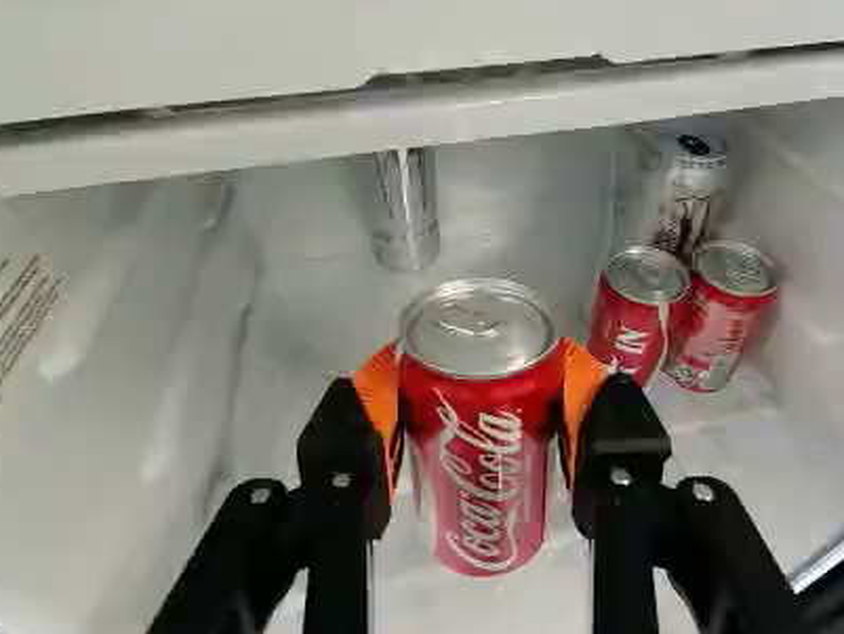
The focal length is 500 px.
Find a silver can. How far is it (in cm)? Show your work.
Location: (407, 215)
Endpoints: (369, 212), (436, 207)
Size in pixels = √((436 − 369)² + (212 − 207)²) = 67 px
Physical size ≈ 5.9 cm
Depth = focal length × physical size ÷ size in pixels = 500 × 5.9 ÷ 67 = 44.0 cm
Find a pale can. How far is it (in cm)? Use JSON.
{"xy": [691, 188], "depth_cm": 33.8}
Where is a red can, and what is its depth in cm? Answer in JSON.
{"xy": [480, 474], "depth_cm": 15.4}
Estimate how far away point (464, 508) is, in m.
0.161
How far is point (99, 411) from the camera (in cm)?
21.8
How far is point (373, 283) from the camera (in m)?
0.534
